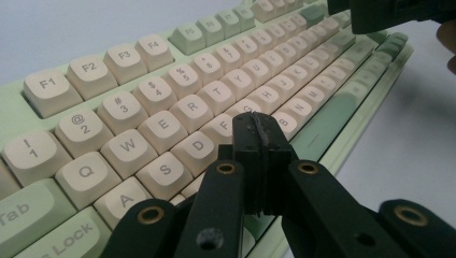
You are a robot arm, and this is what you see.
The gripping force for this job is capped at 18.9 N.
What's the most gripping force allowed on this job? 18.9 N
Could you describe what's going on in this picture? A black gripper reaches over a keyboard with cream and pale green keys, resting on a plain light surface. Another dark object and part of a hand show at the upper right edge.
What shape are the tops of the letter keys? They are roughly square with rounded corners.
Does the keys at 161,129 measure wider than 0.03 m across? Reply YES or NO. NO.
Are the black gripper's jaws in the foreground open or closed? Closed together
